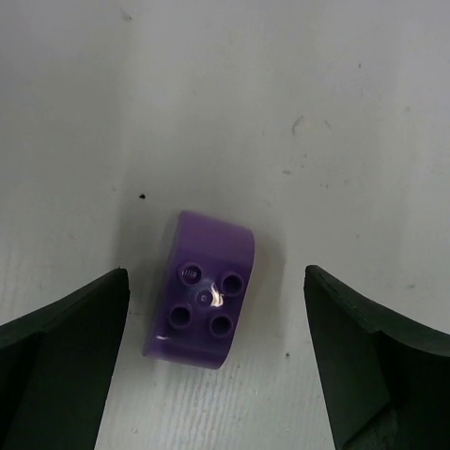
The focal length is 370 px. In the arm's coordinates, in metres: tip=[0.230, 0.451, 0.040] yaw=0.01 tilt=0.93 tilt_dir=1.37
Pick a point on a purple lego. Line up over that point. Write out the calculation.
Purple lego: at (211, 257)
Spot straight below the gripper: (216, 276)
Offset right in the image ~ -0.003 m
Offset up in the image ~ 0.007 m
Image right, in the arm's axes = (cos(yaw), sin(yaw)) = (cos(0.01), sin(0.01)) = (1.000, 0.010)
Image up, in the arm's axes = (-sin(yaw), cos(yaw)) = (-0.010, 1.000)
Move = offset right * image right + offset up * image up = -0.003 * (1.000, 0.010) + 0.007 * (-0.010, 1.000) = (-0.003, 0.007) m
Target = tip + move = (0.230, 0.451) + (-0.003, 0.007) = (0.227, 0.458) m
Distance to move = sqrt((-0.003)**2 + 0.007**2) = 0.008 m
Lined up before the move (within 0.02 m)? 0.008 < 0.02, so yes
